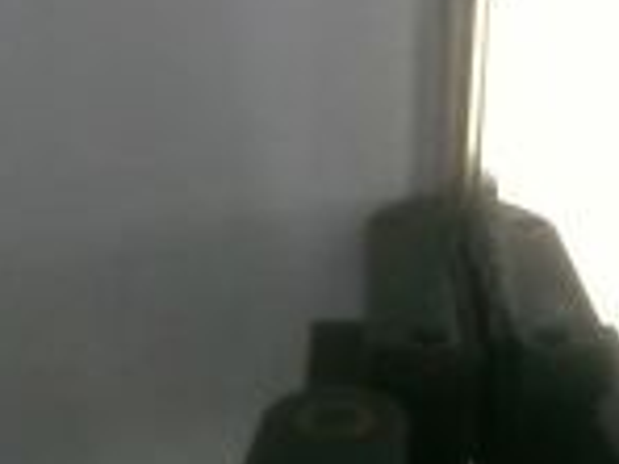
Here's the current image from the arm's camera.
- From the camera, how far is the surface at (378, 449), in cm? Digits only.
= 6.4
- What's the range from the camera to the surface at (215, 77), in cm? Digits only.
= 10.3
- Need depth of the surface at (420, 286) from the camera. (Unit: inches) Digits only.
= 3.1
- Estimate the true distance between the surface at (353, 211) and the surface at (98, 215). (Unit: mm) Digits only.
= 30
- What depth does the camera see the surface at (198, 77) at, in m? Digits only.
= 0.103
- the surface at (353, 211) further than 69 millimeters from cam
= Yes
